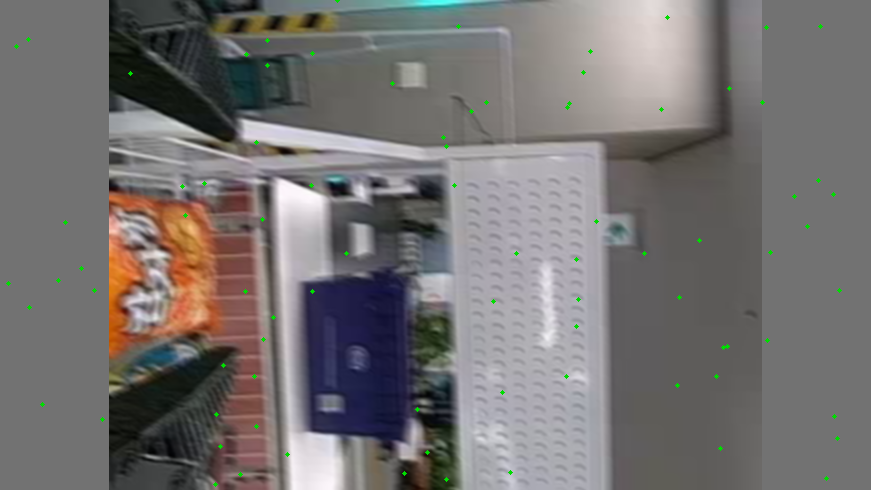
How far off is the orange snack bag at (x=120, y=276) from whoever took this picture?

1.0 ft

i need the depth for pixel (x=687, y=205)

8.4 ft

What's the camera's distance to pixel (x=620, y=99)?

7.1 ft

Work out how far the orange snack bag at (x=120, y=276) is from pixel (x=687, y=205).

9.2 ft

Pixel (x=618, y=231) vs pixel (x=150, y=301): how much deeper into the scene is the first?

9.2 ft

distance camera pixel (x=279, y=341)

4.1 ft

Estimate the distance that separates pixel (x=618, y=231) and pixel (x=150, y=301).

10.5 ft

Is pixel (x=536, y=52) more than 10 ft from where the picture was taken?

No

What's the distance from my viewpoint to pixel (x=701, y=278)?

8.1 ft

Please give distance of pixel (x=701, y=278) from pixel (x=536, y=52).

4.9 ft

